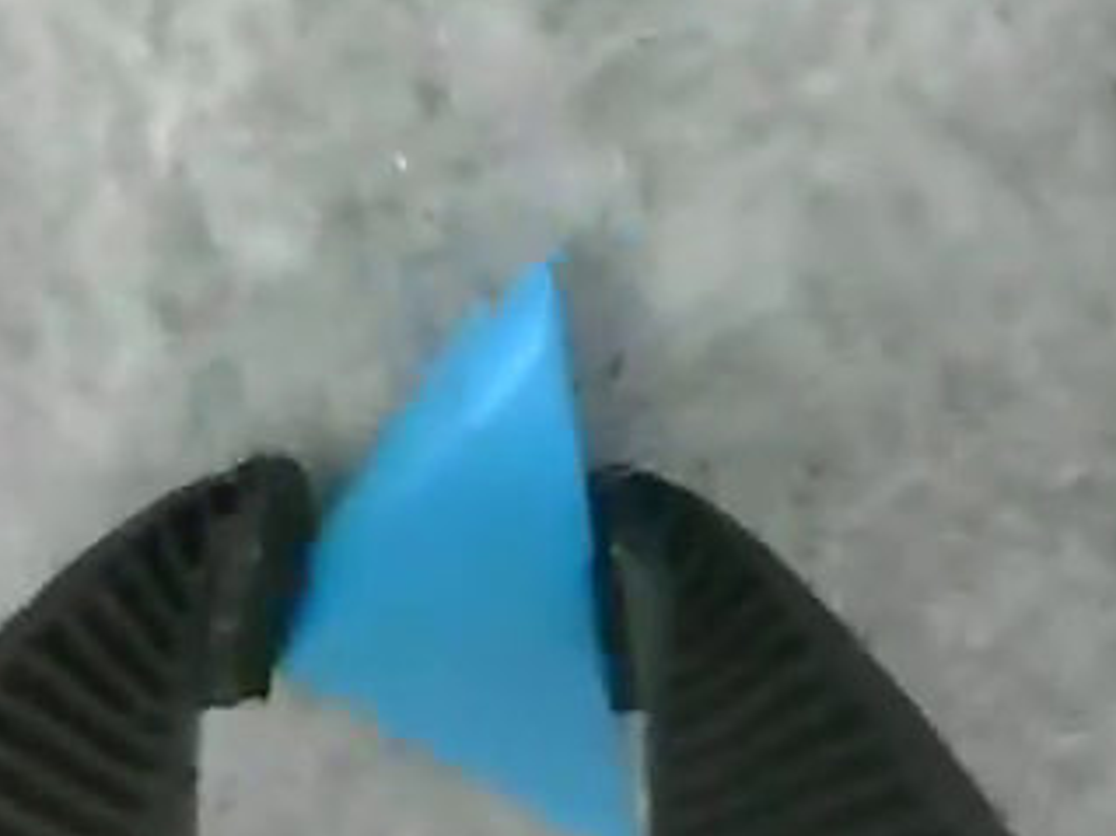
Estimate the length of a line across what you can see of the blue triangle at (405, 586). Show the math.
True span ≈ 2.4 cm
Edge pixels: (296, 602), (604, 559)
Span in the image = √((604 − 296)² + (602 − 559)²) = 311 px
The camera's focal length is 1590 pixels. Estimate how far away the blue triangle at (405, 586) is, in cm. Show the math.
Distance = focal length × true span ÷ span in the image = 1590 × 2.4 ÷ 311 = 12.3 cm
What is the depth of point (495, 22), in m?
0.120
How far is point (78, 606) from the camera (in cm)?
10.6
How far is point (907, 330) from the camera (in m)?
0.134
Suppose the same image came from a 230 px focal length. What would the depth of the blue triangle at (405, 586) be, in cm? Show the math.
Distance = focal length × true span ÷ span in the image = 230 × 2.4 ÷ 311 = 1.8 cm
